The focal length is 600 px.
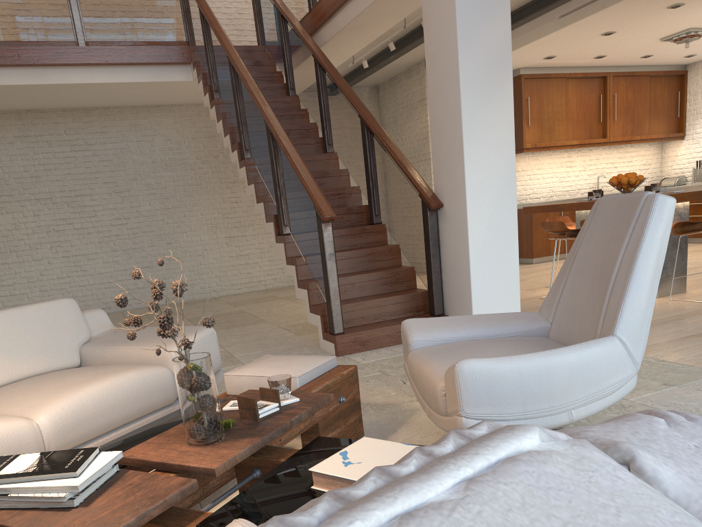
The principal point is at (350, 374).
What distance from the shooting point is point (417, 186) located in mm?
4738

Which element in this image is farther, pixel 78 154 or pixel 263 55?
pixel 78 154

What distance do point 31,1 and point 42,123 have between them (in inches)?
69.8

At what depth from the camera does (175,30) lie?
7315 mm

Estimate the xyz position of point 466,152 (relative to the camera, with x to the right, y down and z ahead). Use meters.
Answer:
(0.82, -1.58, 4.26)

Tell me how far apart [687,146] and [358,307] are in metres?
8.34

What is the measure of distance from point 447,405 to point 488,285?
2.64 meters

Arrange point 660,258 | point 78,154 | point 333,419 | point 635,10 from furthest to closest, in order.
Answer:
point 78,154 → point 635,10 → point 333,419 → point 660,258

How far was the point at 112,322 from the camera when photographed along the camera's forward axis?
7.94 meters

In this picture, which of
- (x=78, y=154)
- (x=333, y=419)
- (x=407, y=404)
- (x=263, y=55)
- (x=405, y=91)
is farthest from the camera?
(x=405, y=91)

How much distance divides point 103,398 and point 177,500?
4.23 ft

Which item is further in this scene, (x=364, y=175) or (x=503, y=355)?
(x=364, y=175)

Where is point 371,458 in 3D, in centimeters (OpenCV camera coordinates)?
(5, 22, 160)

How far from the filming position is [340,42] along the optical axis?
6553 millimetres

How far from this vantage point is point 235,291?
9651 mm

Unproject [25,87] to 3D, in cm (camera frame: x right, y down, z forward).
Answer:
(-380, -335, 697)

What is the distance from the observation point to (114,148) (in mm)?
8577

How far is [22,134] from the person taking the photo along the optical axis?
26.6 ft

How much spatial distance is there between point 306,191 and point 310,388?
2.47 metres

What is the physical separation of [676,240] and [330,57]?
4433mm

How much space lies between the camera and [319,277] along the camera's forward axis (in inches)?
187

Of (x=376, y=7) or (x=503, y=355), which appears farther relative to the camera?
(x=376, y=7)

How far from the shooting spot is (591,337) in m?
2.35
